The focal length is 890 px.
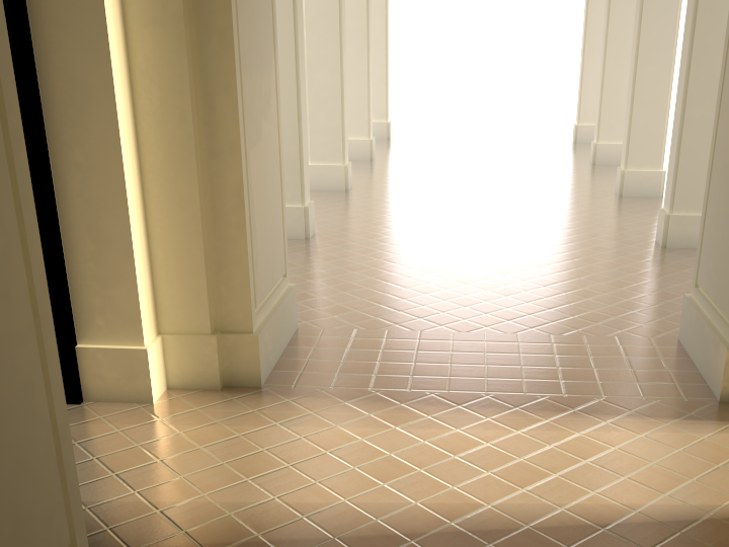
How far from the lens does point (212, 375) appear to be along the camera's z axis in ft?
22.4

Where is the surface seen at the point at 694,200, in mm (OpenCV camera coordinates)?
(4179, -928, 11269)

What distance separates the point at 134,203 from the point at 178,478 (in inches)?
79.9

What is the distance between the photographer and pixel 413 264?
34.8 ft

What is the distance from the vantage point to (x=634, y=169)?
15012 mm

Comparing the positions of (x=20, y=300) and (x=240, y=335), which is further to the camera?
(x=240, y=335)

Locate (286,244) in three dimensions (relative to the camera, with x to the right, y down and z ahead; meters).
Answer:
(-0.69, -0.24, 8.04)

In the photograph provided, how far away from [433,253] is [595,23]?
42.3 ft

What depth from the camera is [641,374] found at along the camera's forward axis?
7.06 metres

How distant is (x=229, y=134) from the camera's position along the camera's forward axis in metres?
6.49

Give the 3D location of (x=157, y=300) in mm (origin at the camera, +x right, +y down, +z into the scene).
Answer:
(-1542, 211, 6768)

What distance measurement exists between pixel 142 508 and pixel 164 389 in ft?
5.99

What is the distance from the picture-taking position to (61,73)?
6120 millimetres

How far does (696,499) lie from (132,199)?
4220 mm

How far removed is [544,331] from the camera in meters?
8.15

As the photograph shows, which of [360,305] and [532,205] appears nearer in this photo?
[360,305]

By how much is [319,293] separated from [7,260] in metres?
6.25

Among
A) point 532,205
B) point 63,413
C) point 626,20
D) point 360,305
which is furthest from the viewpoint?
point 626,20

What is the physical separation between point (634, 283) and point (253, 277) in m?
4.79

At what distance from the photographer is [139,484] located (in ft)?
17.6

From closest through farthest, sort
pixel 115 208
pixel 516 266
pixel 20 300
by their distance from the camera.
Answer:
pixel 20 300 → pixel 115 208 → pixel 516 266

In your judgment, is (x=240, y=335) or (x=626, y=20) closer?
(x=240, y=335)

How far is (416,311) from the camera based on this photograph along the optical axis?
8.80 meters
